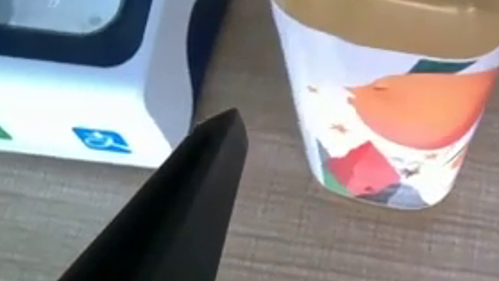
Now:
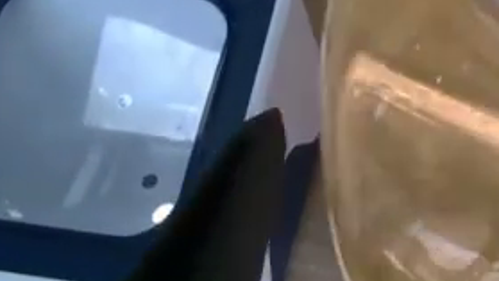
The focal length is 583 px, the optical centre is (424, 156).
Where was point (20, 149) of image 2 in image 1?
out of view
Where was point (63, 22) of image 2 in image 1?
out of view
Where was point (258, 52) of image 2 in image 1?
out of view
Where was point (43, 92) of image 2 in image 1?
out of view
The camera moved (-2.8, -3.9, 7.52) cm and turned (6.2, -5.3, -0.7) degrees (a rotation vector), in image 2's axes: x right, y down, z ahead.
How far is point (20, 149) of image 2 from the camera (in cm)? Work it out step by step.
Same point in image 1: out of view, so can't triangulate
Depth by eye ~ 14.0 cm
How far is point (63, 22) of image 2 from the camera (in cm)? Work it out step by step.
Same point in image 1: out of view, so can't triangulate
Depth by eye ~ 15.3 cm
